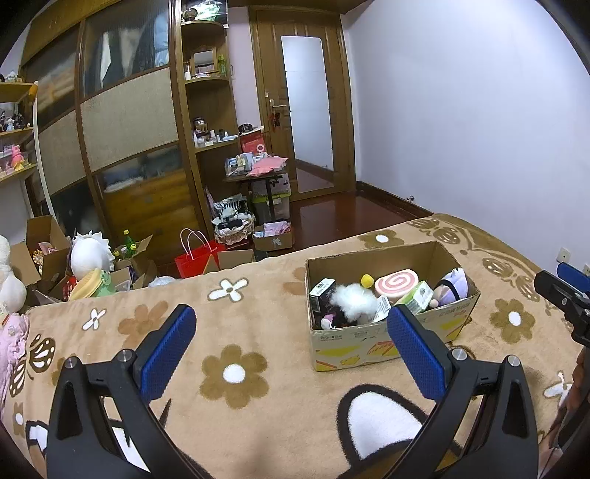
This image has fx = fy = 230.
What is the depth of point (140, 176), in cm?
120.3
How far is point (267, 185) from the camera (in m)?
1.408
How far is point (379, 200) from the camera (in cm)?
210.0
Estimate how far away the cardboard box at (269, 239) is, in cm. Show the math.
True span ≈ 24.5 cm
Opposite edges: (252, 237), (292, 242)
Span in the image = sqrt((292 - 252)^2 + (242 - 237)^2) = 40 px
Depth = focal length * true span / span in the image = 230 * 24.5 / 40 = 140.9 cm
